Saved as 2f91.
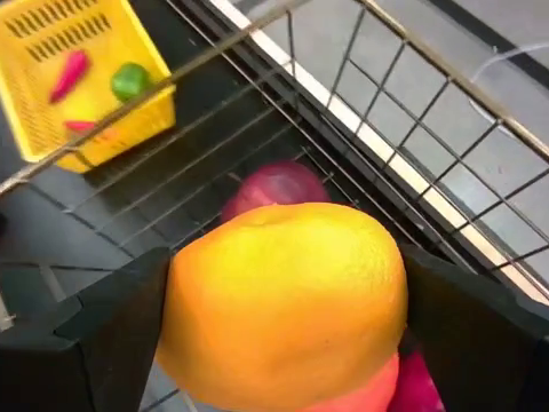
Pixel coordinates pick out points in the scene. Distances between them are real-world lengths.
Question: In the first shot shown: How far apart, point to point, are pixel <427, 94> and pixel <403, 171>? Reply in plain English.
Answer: Roughly 117.8 centimeters.

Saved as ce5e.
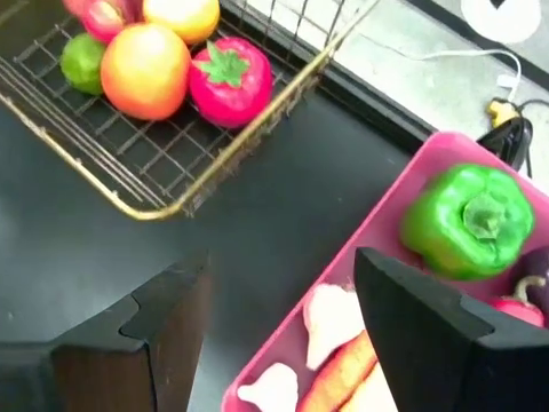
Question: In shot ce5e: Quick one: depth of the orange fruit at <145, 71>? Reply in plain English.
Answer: Somewhere near 27.4 centimeters.

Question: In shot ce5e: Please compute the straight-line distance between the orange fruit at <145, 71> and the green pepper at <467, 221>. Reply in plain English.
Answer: Best guess: 25.0 centimeters.

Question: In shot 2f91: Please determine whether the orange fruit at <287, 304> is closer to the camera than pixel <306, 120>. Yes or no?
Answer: Yes.

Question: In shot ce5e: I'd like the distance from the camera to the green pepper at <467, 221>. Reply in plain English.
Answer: Roughly 24.8 centimeters from the viewpoint.

